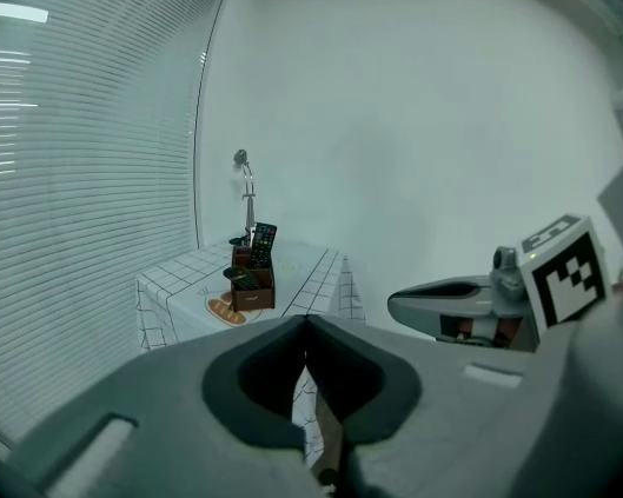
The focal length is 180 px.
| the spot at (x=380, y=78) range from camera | 57.0 cm. |
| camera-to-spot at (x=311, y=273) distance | 63.6 cm. |
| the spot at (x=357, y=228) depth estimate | 82.0 cm. |
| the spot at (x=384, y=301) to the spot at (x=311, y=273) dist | 49.5 cm. |
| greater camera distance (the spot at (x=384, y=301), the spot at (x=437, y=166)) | The spot at (x=384, y=301). |
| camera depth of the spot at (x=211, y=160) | 69.1 cm. |
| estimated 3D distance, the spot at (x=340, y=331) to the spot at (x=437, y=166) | 85.8 cm. |
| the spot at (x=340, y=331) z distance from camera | 8.5 cm. |
